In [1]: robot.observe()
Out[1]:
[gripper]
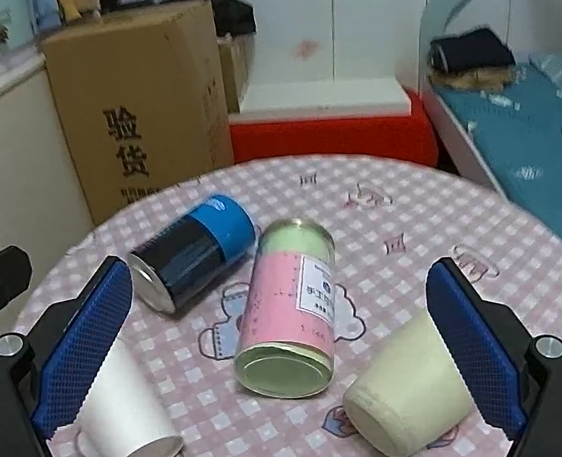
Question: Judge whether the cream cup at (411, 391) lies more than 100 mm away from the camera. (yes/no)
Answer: yes

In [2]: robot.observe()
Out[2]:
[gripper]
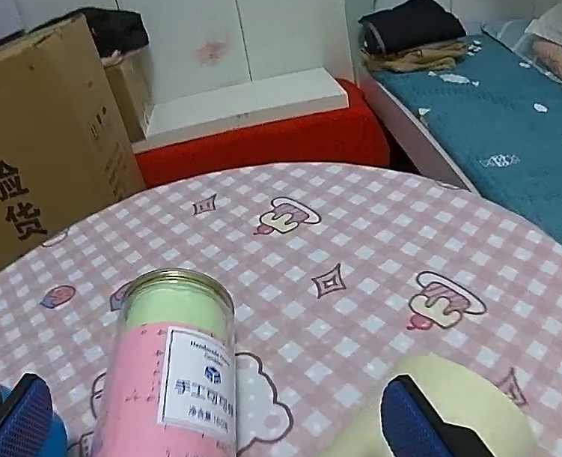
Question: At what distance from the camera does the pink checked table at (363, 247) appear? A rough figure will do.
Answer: 337 mm

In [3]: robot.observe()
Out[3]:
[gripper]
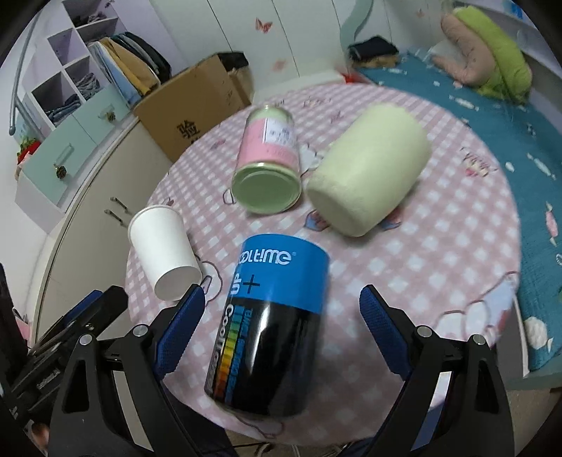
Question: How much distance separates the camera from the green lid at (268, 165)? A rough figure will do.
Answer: 180 mm

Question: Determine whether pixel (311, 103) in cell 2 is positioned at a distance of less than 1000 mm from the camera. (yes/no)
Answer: no

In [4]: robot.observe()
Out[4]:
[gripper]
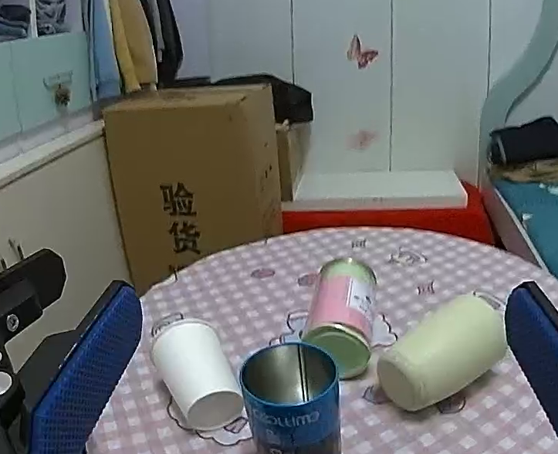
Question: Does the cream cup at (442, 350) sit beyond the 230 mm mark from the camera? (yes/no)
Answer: yes

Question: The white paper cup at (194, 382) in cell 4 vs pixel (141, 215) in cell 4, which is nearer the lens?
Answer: the white paper cup at (194, 382) in cell 4

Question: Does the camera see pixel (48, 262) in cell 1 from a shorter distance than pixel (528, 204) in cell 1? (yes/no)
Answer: no

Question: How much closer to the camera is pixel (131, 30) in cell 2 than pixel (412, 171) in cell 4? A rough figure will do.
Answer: 617 mm

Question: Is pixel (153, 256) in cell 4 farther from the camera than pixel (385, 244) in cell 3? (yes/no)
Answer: yes

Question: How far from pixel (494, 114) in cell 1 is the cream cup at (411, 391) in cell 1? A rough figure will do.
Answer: 1239 mm

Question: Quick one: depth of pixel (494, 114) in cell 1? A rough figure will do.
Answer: 1186 mm

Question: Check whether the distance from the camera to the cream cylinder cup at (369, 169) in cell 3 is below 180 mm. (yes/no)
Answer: yes

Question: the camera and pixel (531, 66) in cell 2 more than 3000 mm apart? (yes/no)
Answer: no

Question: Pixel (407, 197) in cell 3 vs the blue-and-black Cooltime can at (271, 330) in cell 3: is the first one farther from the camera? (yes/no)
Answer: yes

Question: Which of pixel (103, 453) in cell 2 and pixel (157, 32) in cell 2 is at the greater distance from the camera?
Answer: pixel (157, 32) in cell 2

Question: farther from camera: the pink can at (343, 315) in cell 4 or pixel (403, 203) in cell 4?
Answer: pixel (403, 203) in cell 4

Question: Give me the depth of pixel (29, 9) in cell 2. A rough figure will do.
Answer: 1285 mm

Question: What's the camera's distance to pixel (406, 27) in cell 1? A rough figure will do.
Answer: 1486 mm

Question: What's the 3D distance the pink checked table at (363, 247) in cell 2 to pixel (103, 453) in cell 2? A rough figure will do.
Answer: 231 mm

